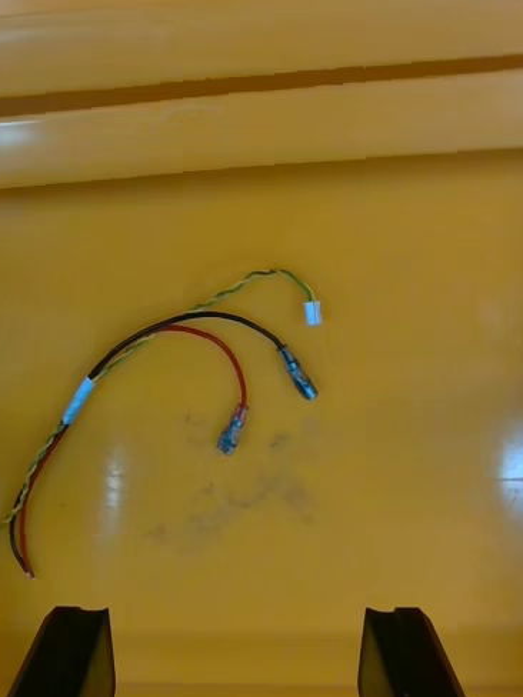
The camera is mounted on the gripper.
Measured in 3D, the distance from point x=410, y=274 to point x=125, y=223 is 10.1 cm.
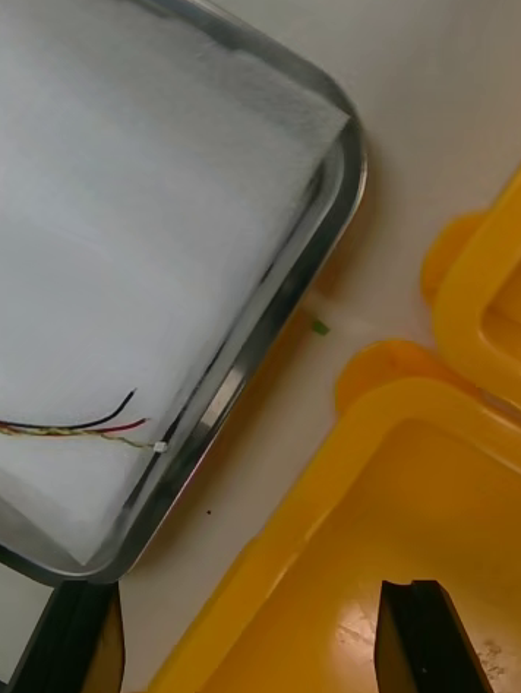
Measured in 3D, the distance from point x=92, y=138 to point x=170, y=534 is 19.6 cm.
